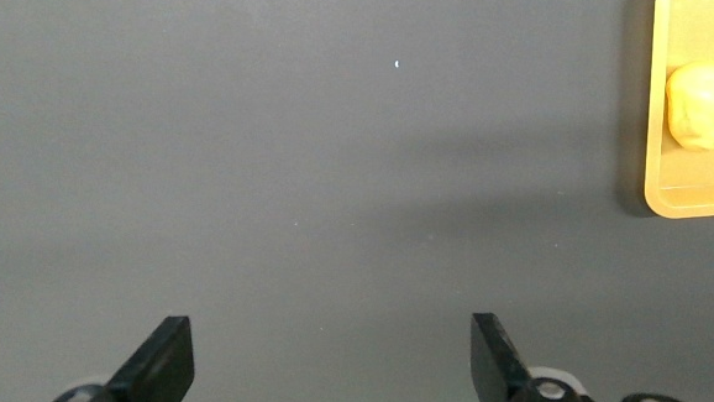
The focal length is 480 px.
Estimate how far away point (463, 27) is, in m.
0.500
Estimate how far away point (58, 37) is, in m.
0.522
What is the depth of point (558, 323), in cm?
58.4
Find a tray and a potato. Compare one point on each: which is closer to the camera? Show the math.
Tray: at (651, 172), depth ≈ 50.7 cm
Potato: at (703, 104), depth ≈ 45.8 cm
Compare the depths: 45.8 < 50.7
Closer to the camera: potato
